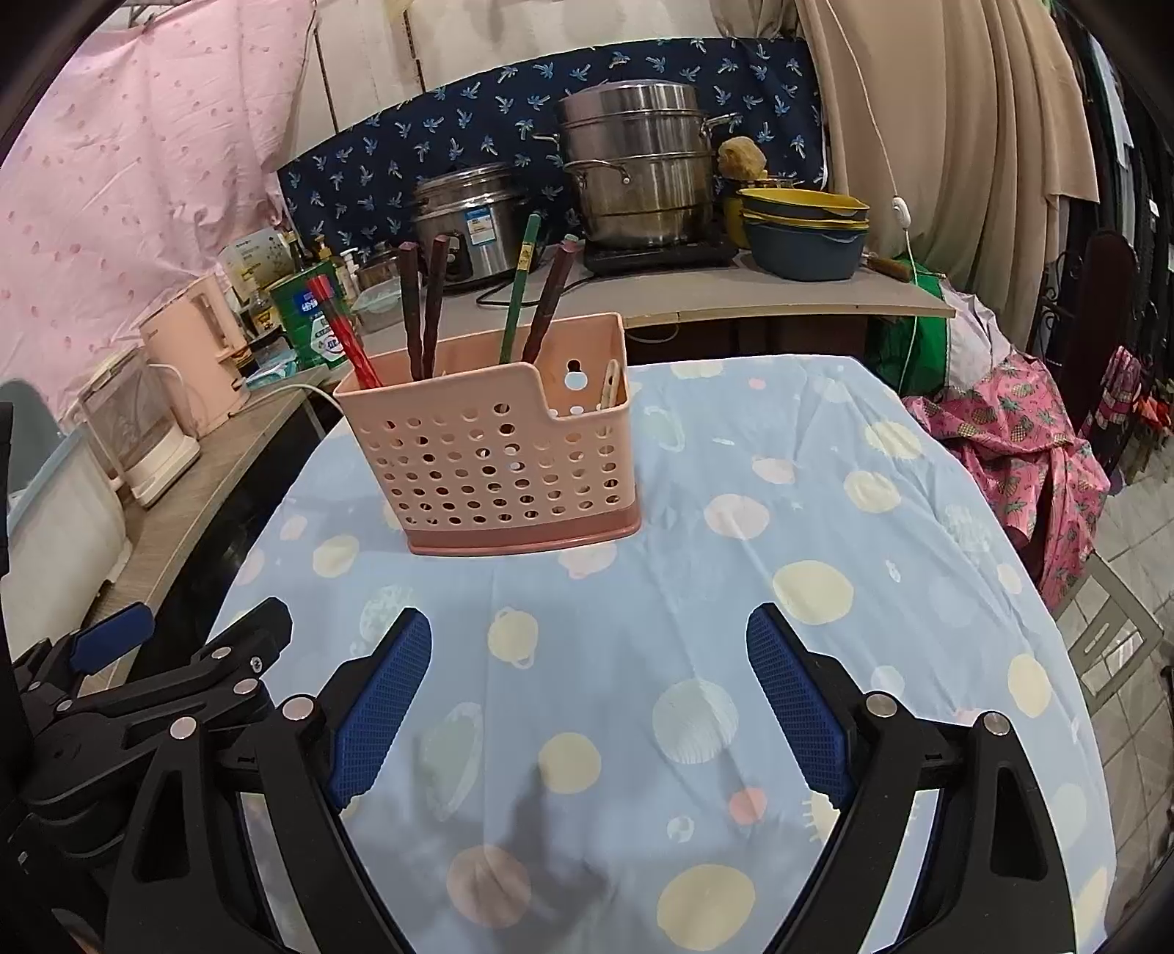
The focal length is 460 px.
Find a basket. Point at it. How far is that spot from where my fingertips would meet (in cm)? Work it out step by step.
Where the fingertips would meet: at (593, 618), depth: about 12.9 cm
Basket: at (486, 459), depth: about 27.6 cm
Ahead = object depth - fingertip depth = 27.6 - 12.9 = 14.7 cm
Right of the fingertips: about -6.5 cm
Down from the fingertips: about -5.8 cm
Total distance = sqrt(ahead^2 + right^2 + down^2) = sqrt(14.7^2 + (-6.5)^2 + (-5.8)^2) = 17.1 cm
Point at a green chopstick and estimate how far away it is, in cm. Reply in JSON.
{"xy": [507, 346], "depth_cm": 28.4}
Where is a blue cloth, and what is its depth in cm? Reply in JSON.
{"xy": [588, 726], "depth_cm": 22.2}
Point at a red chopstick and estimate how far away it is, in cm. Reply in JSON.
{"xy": [320, 282], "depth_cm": 25.6}
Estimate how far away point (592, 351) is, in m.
0.29
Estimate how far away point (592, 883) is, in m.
0.16
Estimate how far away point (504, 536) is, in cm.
32.1
